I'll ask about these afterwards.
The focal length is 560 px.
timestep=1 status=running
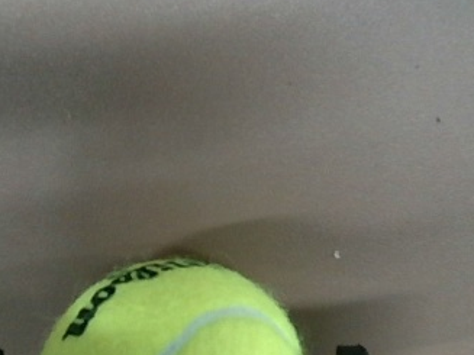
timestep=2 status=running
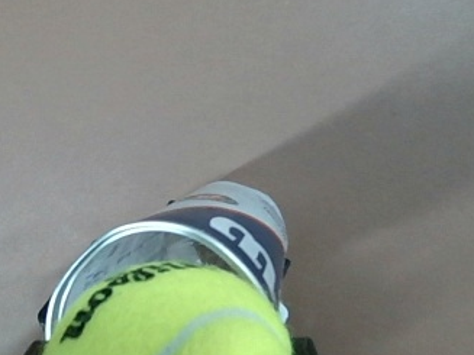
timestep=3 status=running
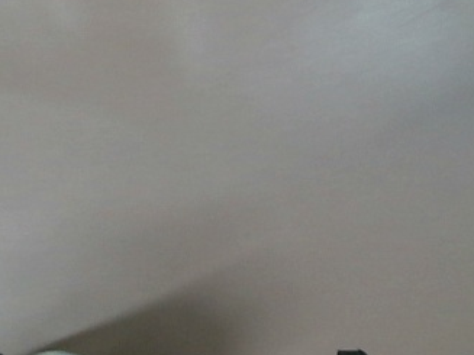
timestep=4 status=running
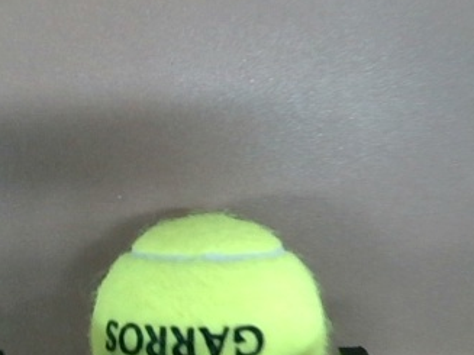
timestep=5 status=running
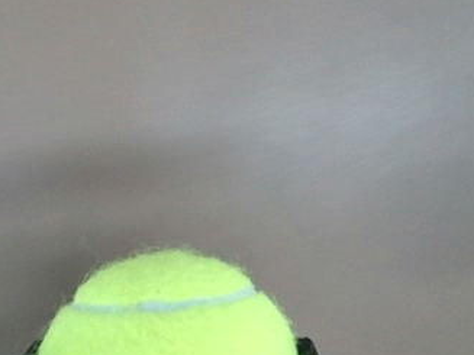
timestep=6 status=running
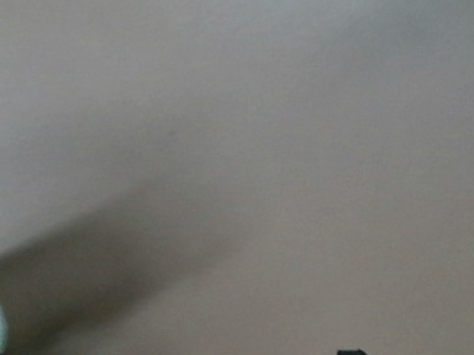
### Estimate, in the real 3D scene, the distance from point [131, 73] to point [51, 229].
About 5.0 inches

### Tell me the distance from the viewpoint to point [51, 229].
About 15.8 inches

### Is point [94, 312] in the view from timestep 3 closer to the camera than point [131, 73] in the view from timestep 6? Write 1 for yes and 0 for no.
0

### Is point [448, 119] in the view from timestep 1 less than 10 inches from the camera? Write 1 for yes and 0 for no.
1

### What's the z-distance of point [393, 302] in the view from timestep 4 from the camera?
About 7.8 inches

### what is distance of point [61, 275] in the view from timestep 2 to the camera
About 15.6 inches

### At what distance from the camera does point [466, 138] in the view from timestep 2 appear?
About 13.9 inches

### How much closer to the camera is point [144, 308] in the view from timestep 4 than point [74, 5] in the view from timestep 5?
6.7 inches

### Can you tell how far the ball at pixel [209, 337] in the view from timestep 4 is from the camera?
About 5.6 inches

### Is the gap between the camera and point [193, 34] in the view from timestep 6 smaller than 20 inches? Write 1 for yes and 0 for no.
1

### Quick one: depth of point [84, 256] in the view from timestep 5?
About 12.8 inches

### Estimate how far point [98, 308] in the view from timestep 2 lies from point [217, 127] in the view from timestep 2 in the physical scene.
About 9.6 inches

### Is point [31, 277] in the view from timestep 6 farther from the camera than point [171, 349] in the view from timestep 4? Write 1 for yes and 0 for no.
1

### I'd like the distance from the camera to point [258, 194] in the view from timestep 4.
About 7.4 inches

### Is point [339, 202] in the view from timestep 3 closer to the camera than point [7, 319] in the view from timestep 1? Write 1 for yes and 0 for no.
0

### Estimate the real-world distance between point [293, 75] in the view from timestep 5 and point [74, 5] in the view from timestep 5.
About 5.3 inches

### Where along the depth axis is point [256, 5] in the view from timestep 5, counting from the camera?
About 12.7 inches

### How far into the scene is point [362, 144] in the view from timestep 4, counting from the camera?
About 7.5 inches

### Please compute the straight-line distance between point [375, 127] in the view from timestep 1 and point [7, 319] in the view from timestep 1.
About 4.6 inches

